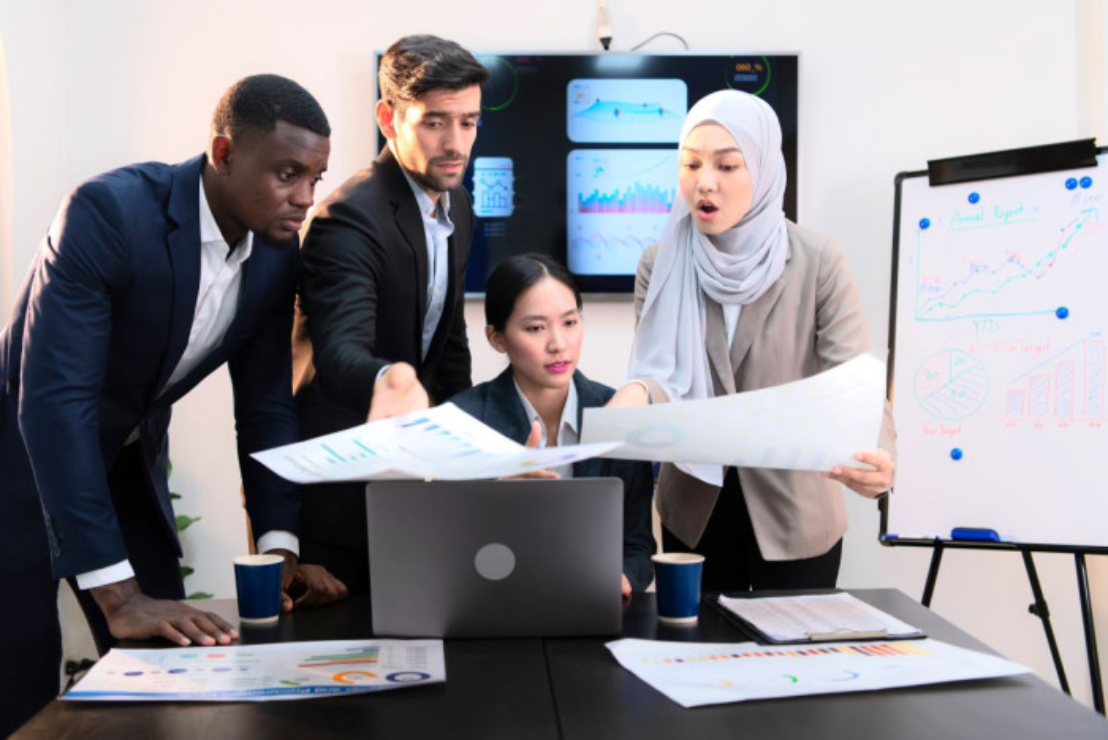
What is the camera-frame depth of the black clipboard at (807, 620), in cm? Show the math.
Edges: (715, 602), (925, 636)
Actual size parallel to the image plane ≈ 26.9 cm
Apparent size = √((925 − 715)² + (636 − 602)²) = 213 px
Focal length ≈ 1070 px
Distance = focal length × actual size ÷ apparent size = 1070 × 26.9 ÷ 213 = 135.1 cm
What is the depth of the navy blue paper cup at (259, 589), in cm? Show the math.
Edges: (259, 554), (259, 624)
Actual size parallel to the image plane ≈ 9.6 cm
Apparent size = 624 − 554 = 70 px
Distance = focal length × actual size ÷ apparent size = 1070 × 9.6 ÷ 70 = 146.7 cm
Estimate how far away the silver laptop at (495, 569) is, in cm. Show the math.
Edges: (368, 559), (623, 556)
Actual size parallel to the image plane ≈ 32.5 cm
Apparent size = √((623 − 368)² + (559 − 556)²) = 255 px
Distance = focal length × actual size ÷ apparent size = 1070 × 32.5 ÷ 255 = 136.4 cm
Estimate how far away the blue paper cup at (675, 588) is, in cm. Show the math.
Edges: (678, 552), (678, 624)
Actual size parallel to the image plane ≈ 9.7 cm
Apparent size = 624 − 552 = 72 px
Distance = focal length × actual size ÷ apparent size = 1070 × 9.7 ÷ 72 = 144.2 cm
